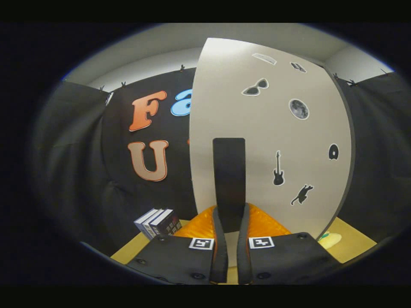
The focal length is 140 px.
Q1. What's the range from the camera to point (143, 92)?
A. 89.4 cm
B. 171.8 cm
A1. A

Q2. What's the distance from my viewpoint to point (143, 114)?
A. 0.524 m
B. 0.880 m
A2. B

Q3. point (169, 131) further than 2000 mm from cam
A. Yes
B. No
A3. B

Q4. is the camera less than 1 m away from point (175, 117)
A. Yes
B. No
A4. A

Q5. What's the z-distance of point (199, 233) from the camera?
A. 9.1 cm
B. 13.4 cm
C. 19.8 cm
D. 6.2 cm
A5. A

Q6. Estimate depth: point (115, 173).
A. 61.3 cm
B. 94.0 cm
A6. B

